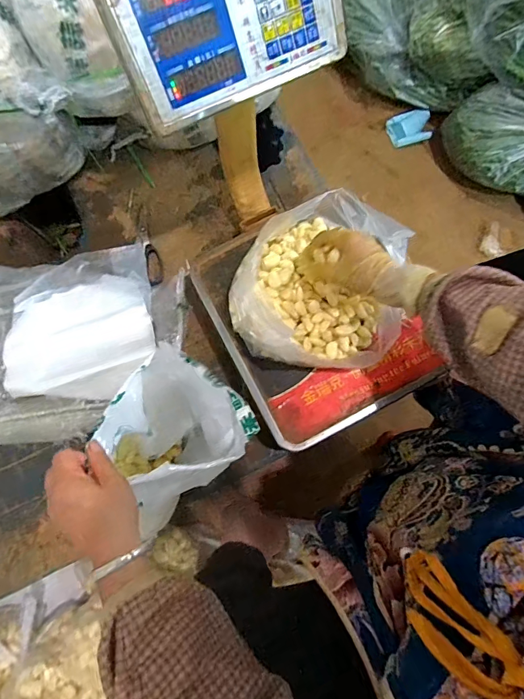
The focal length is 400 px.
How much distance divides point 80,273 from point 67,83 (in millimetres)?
282

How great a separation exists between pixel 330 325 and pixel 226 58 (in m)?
0.333

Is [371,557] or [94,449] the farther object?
[371,557]

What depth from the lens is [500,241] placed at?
2.948 feet

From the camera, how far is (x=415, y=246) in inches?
35.67

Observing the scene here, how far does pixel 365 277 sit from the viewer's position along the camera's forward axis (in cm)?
46.5

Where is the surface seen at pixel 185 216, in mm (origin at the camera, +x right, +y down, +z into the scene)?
(-141, -247, 736)

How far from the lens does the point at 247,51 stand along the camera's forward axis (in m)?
0.423

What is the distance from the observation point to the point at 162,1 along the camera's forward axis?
38.0 centimetres

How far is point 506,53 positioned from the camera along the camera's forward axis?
76.8 cm

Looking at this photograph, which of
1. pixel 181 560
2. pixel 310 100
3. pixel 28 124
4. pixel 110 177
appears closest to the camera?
pixel 28 124

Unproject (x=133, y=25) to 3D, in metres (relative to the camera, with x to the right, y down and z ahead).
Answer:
(-0.122, -0.309, 0.379)

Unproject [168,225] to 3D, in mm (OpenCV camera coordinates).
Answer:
(-172, -229, 733)

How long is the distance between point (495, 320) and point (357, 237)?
18.6cm

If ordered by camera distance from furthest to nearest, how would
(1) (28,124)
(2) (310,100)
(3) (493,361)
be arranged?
(2) (310,100), (1) (28,124), (3) (493,361)

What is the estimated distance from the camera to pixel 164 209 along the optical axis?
2.411ft

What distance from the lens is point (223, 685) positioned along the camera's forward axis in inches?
11.73

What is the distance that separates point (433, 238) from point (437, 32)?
0.412 metres

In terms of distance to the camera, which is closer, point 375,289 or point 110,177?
point 375,289

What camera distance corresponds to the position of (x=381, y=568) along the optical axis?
0.443m

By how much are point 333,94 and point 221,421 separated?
929 mm

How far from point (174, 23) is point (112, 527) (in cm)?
47.9

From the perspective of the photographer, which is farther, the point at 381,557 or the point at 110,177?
the point at 110,177
